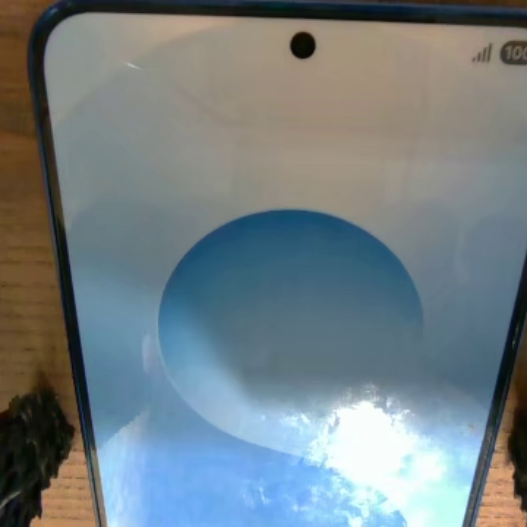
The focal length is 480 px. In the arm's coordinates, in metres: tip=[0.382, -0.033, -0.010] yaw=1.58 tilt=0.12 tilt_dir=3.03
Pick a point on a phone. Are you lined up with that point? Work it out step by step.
Phone: pixel (303, 148)
Where the gripper would land: (282, 432)
Offset right in the picture ≈ 0.003 m
Offset up in the picture ≈ 0.056 m
Picture right, in the arm's axes = (cos(yaw), sin(yaw)) = (cos(1.58), sin(1.58)) = (-0.009, 1.000)
Picture up, in the arm's axes = (-sin(yaw), cos(yaw)) = (-1.000, -0.009)
Move = offset right × picture right + offset up × picture up = 0.003 × (-0.009, 1.000) + 0.056 × (-1.000, -0.009) = (-0.056, 0.002) m
Target = tip + move = (0.382, -0.033) + (-0.056, 0.002) = (0.326, -0.031) m
Length of the move = √((-0.056)² + 0.002²) = 0.056 m
Lined up (within 0.02 m)? 0.056 ≥ 0.02, so no
